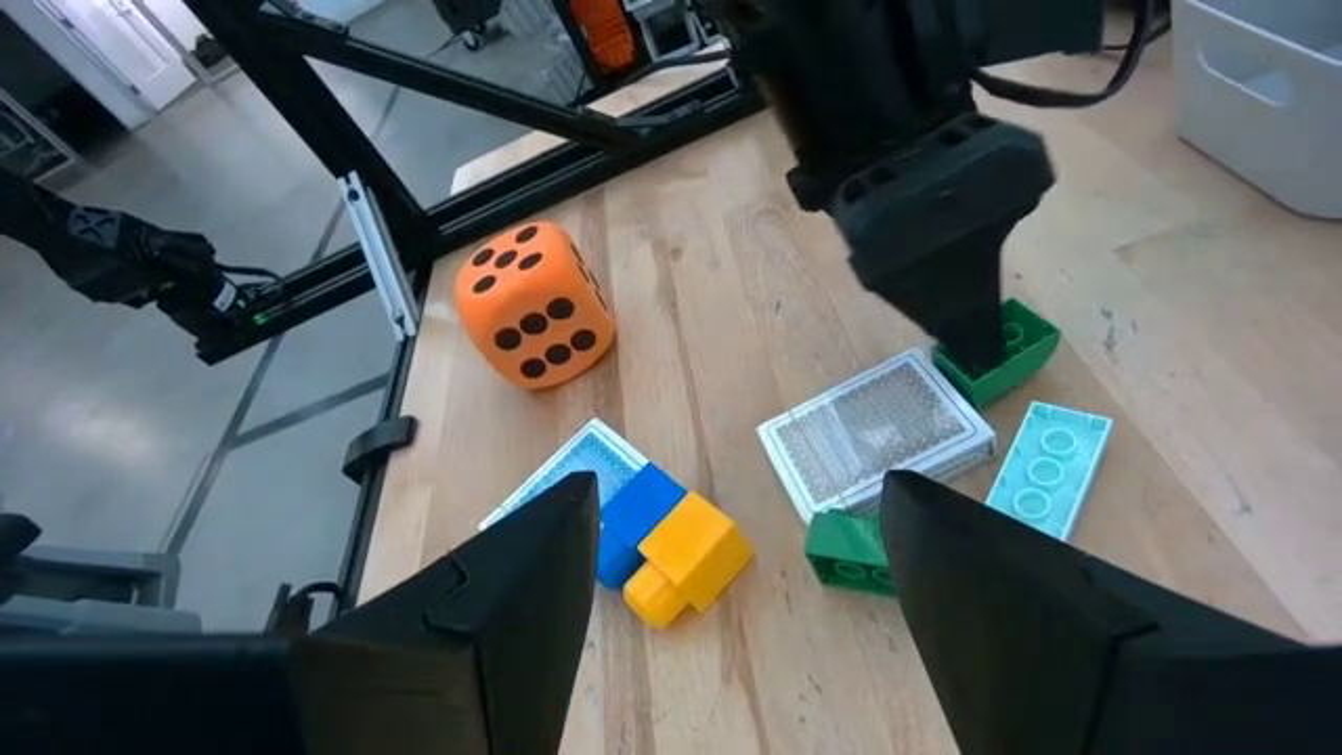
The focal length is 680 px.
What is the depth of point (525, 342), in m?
0.427
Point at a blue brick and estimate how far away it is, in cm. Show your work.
Location: (651, 493)
Edge pixels: (612, 534), (670, 476)
Span in pixels = √((670 - 612)² + (534 - 476)²) = 82 px
Real span ≈ 3.9 cm
Distance = focal length · real span / span in pixels = 680 · 3.9 / 82 = 32.3 cm
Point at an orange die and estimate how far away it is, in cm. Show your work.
Location: (533, 307)
Edge pixels: (491, 242), (575, 375)
Span in pixels = √((575 - 491)² + (375 - 242)²) = 157 px
Real span ≈ 10.3 cm
Distance = focal length · real span / span in pixels = 680 · 10.3 / 157 = 44.6 cm
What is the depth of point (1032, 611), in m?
0.068
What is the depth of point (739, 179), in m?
0.535
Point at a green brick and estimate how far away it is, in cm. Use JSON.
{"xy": [846, 552], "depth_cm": 27.0}
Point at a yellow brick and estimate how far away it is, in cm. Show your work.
Location: (697, 548)
Edge pixels: (662, 521), (730, 580)
Span in pixels = √((730 - 662)² + (580 - 521)²) = 90 px
Real span ≈ 4.1 cm
Distance = focal length · real span / span in pixels = 680 · 4.1 / 90 = 31.0 cm
